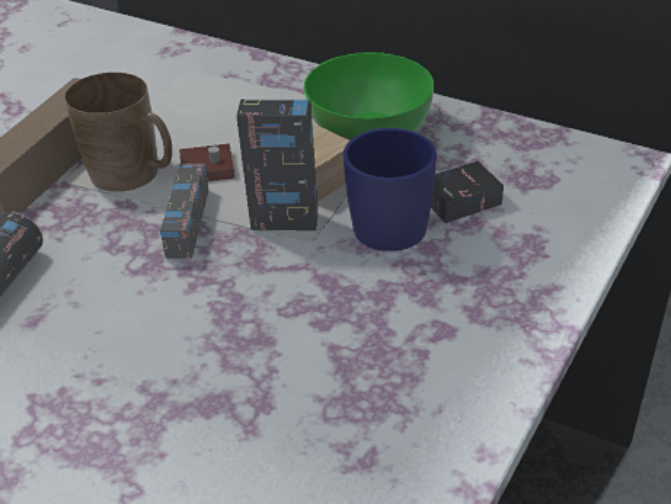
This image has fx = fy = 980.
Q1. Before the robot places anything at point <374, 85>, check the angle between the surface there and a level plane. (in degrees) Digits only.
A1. 60

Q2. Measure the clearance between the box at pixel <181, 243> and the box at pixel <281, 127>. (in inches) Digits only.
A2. 2.3

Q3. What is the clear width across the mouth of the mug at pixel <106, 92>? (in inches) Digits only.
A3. 3.5

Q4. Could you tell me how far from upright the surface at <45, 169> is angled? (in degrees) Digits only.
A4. 0

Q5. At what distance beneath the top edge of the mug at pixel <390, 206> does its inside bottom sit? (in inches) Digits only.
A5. 3.7

